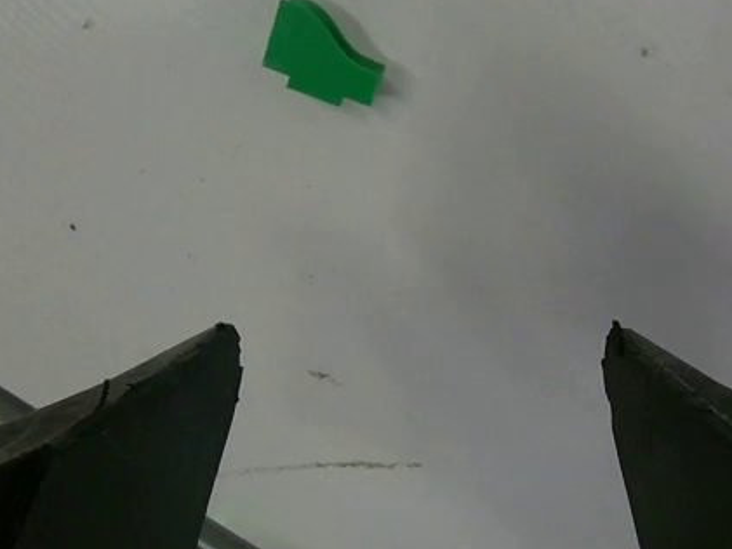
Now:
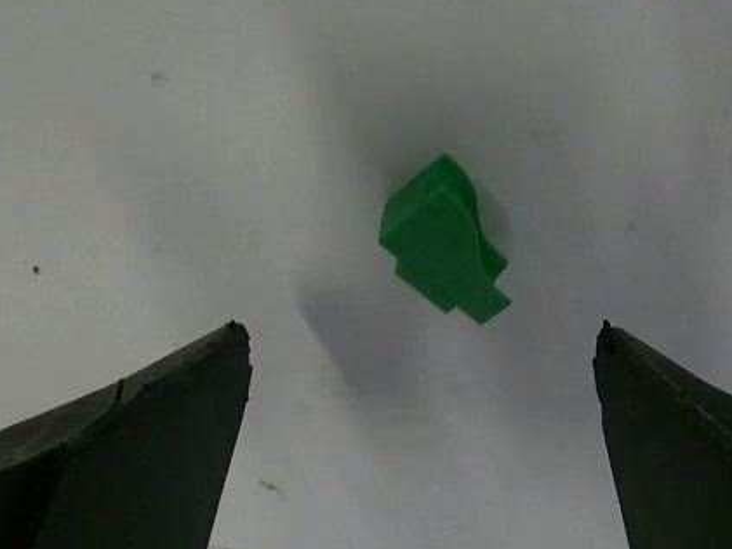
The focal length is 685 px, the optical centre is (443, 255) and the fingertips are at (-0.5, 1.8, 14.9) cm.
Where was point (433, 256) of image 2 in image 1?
[312, 63]
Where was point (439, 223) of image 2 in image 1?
[304, 35]
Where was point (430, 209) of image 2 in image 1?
[287, 21]
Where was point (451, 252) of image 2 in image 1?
[324, 57]
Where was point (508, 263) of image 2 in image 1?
[387, 66]
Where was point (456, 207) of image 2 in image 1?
[310, 18]
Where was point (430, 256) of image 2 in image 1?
[310, 64]
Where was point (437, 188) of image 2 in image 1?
[287, 6]
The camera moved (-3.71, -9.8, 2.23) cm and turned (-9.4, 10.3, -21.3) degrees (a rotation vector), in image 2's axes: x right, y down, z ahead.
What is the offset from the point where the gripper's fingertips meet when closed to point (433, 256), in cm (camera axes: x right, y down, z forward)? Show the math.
In image 1: (312, 63)
Lens distortion: small
Corrected for the turn = (312, 63) rotated by (9.4, -10.3, 21.3) degrees = (279, -139)
Disparity in y = -139 - 256 = -395 px
Pixels from centre = -139 - 255 = -394 px
Depth = (focal length * move down - pixels from centre * move ahead) / disparity = (685 * (-9.8) - (-394) * 2.23) / (-395) = (-6713 - (-878.62)) / (-395) = -5834.38 / (-395) = 14.8 cm
Right of the camera = (x - centre x) * depth / focal length = (433 - 443) * 14.8 / 685 = -0.2 cm
Down from the camera = (y - centre y) * depth / focal length = (256 - 255) * 14.8 / 685 = 0.0 cm
Offset = (right, down, depth) - fingertips = (-0.2, 0.0, 14.8) - (-0.5, 1.8, 14.9) = (0.3, -1.8, -0.1) cm
Would the fingertips close on that exact spot? maybe
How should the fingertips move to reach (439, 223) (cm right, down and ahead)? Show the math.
In image 1: (304, 35)
Lens distortion: small
Corrected for the turn = (304, 35) rotated by (9.4, -10.3, 21.3) degrees = (281, -174)
Disparity in y = -174 - 223 = -397 px
Pixels from centre = -174 - 255 = -429 px
Depth = (focal length * move down - pixels from centre * move ahead) / disparity = (685 * (-9.8) - (-429) * 2.23) / (-397) = (-6713 - (-956.67)) / (-397) = -5756.33 / (-397) = 14.5 cm
Right of the camera = (x - centre x) * depth / focal length = (439 - 443) * 14.5 / 685 = -0.1 cm
Down from the camera = (y - centre y) * depth / focal length = (223 - 255) * 14.5 / 685 = -0.7 cm
Offset = (right, down, depth) - fingertips = (-0.1, -0.7, 14.5) - (-0.5, 1.8, 14.9) = (0.4, -2.5, -0.4) cm
Would the fingertips close on that exact spot? no
